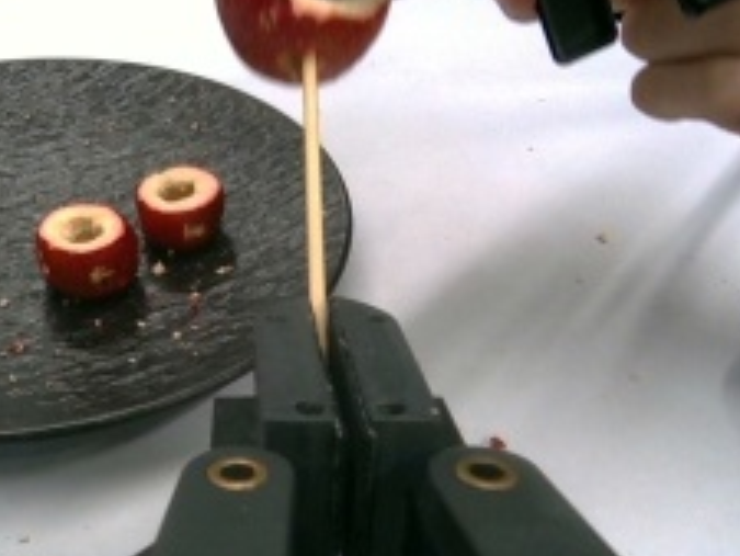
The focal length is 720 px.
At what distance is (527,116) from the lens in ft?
1.226

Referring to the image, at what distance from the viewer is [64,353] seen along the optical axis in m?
0.186

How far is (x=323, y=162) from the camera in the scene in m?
0.265

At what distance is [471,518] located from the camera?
66 mm

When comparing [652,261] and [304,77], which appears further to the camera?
[652,261]

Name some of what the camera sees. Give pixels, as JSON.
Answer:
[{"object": "thin pale wooden skewer", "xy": [310, 172]}]

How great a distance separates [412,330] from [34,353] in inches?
4.65

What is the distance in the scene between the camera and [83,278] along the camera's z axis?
7.85 inches

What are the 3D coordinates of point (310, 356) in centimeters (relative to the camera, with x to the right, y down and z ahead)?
(-0.8, 1.0, 9.2)

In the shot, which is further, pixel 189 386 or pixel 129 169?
pixel 129 169

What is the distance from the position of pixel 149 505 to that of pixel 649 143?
0.297 m

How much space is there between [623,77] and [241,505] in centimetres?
41.2

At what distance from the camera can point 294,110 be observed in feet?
1.135

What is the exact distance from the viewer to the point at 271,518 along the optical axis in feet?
0.207

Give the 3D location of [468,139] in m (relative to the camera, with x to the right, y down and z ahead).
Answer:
(0.043, -0.064, 0.347)

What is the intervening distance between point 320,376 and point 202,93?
23.6 centimetres

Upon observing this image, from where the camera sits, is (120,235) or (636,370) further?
(636,370)

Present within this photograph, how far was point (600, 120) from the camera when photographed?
0.382m
